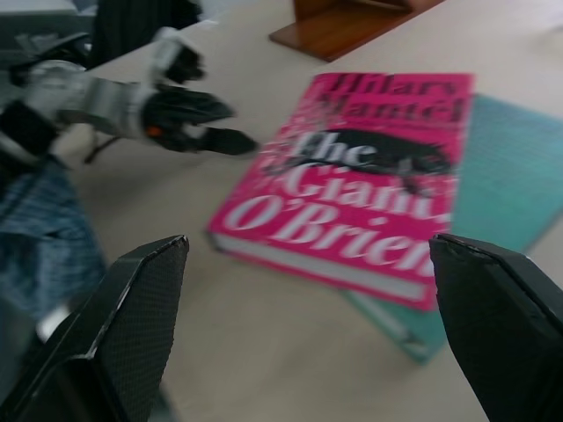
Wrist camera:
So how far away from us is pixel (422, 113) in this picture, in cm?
about 26.7 cm

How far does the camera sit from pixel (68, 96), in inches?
about 13.4 in

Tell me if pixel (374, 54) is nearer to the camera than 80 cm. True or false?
true

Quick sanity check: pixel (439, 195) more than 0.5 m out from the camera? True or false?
false

